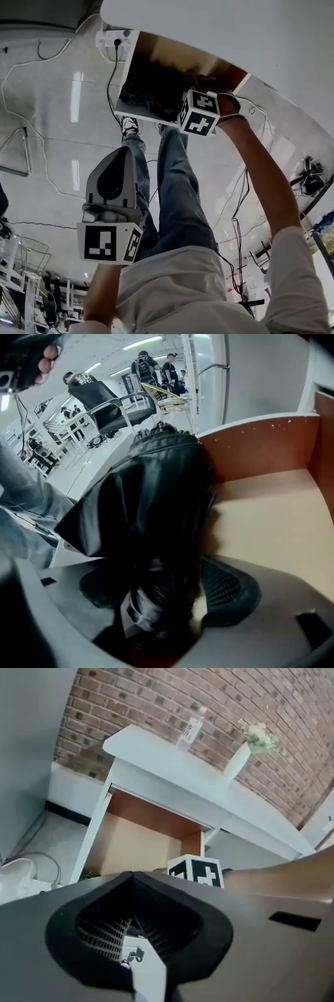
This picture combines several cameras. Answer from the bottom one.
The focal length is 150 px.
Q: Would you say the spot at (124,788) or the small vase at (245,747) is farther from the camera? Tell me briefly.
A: The small vase at (245,747), by depth.
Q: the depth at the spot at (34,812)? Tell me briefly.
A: Close to 65.5 cm.
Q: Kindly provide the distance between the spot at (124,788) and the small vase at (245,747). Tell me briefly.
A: ~67.2 cm
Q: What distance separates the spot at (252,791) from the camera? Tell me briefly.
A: 102.8 cm or so.
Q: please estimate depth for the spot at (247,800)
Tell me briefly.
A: It's about 59.4 cm away.
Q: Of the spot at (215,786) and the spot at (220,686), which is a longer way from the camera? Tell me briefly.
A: It's the spot at (220,686).
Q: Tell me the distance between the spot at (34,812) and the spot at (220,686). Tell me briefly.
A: Close to 122.1 cm.
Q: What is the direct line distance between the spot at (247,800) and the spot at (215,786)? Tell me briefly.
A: About 25.9 cm, straight-line.
